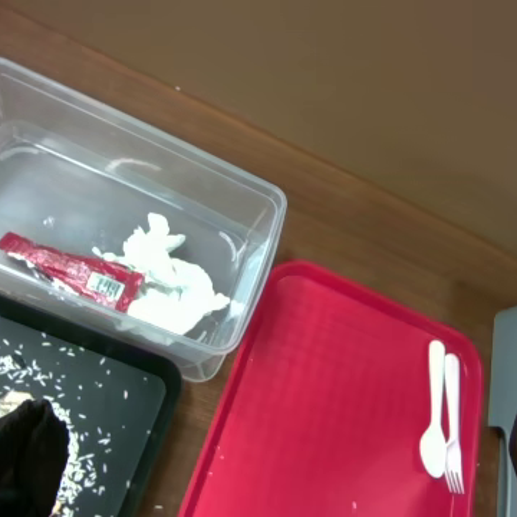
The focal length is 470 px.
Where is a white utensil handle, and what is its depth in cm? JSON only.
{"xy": [453, 365], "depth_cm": 57.3}
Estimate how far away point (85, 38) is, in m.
0.585
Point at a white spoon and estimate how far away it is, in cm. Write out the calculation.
Position in the image: (434, 450)
Edge pixels: (432, 341), (432, 477)
Span in the image = 477 − 341 = 136 px
True span ≈ 15.5 cm
Depth = focal length × true span ÷ span in the image = 470 × 15.5 ÷ 136 = 53.6 cm
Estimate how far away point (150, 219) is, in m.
0.498
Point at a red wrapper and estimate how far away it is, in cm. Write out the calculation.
Position in the image: (98, 279)
Edge pixels: (5, 235), (133, 295)
Span in the image = √((133 − 5)² + (295 − 235)²) = 141 px
True span ≈ 13.5 cm
Depth = focal length × true span ÷ span in the image = 470 × 13.5 ÷ 141 = 45.0 cm
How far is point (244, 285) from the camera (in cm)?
47.4
